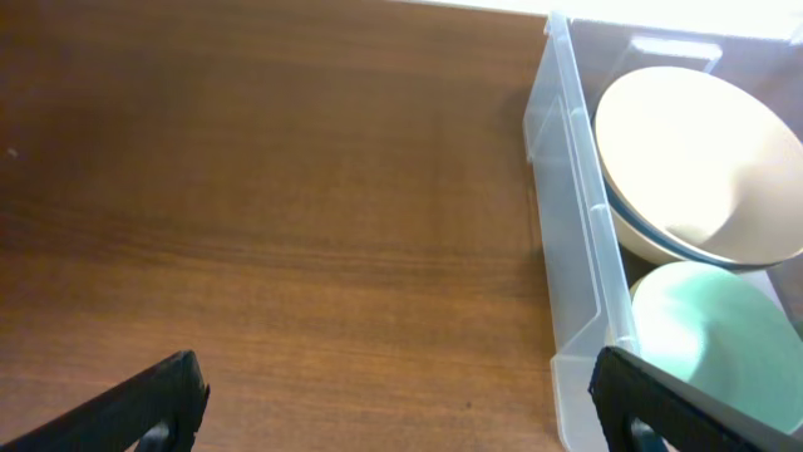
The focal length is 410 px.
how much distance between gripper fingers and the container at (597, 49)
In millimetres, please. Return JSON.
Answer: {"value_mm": 403}
